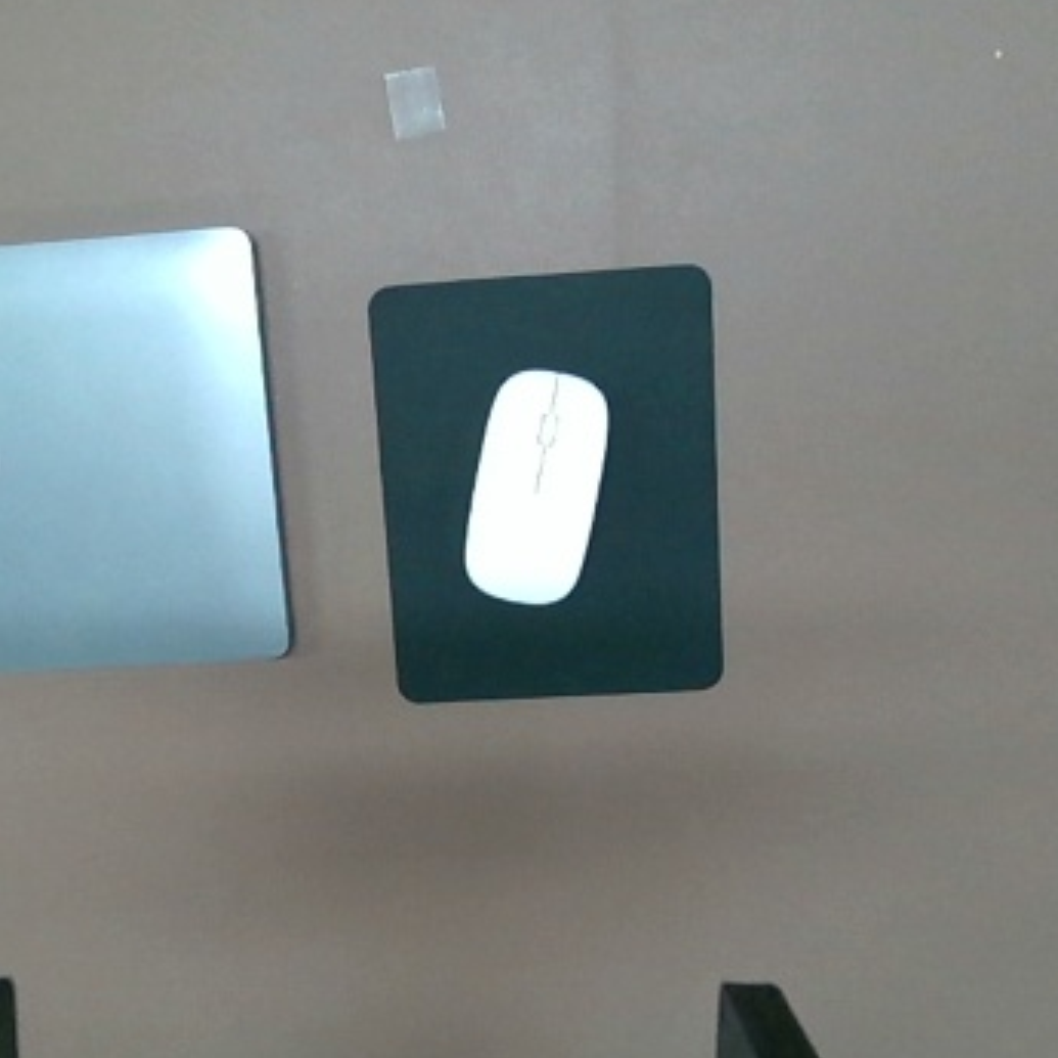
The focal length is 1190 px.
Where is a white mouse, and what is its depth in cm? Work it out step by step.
Position in the image: (541, 464)
Edge pixels: (513, 602), (559, 374)
Size in the image = sqrt((559 - 513)**2 + (602 - 374)**2) = 233 px
Actual size ~ 11.4 cm
Depth = focal length * actual size / size in the image = 1190 * 11.4 / 233 = 58.2 cm
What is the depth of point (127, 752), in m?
0.621
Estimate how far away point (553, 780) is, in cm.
60.8
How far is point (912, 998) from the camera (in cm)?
61.5
